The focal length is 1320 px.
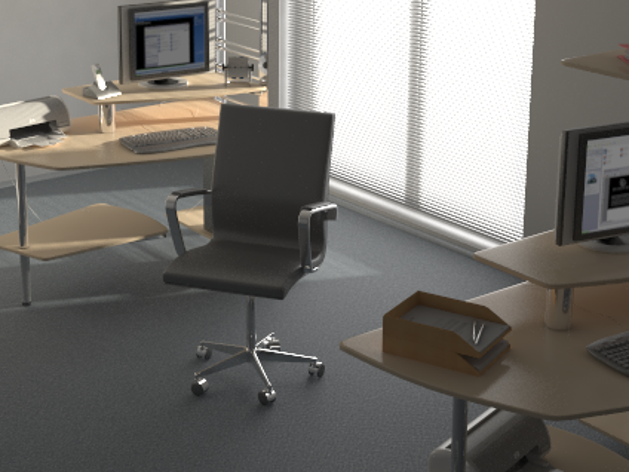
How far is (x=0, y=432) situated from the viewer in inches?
194

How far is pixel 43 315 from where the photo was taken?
5.96 m

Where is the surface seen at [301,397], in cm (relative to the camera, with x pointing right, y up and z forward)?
(-5, -63, 525)

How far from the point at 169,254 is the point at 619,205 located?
302 centimetres

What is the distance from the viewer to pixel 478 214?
6737 millimetres

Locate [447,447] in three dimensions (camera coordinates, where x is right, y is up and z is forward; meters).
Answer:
(0.39, -0.62, 4.00)

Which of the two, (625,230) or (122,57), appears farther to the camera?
(122,57)

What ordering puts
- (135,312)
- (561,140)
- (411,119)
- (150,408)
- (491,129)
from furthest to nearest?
1. (411,119)
2. (491,129)
3. (135,312)
4. (150,408)
5. (561,140)

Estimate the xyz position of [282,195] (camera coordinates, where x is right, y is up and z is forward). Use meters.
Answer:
(-0.13, 0.17, 5.31)

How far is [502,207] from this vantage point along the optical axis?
659 centimetres

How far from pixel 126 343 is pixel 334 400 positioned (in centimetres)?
101

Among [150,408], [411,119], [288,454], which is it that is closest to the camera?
[288,454]

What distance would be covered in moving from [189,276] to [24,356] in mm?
991

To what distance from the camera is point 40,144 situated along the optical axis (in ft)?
19.3

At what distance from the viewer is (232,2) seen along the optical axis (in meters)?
7.98

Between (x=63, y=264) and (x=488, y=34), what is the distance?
240cm

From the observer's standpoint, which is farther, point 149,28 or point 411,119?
point 411,119

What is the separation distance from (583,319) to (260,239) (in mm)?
1674

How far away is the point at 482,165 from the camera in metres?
6.64

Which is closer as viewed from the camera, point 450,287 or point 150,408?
point 150,408

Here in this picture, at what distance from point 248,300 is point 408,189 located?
2.06 m

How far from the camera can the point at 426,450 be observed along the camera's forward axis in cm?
487

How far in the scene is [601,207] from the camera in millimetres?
4191
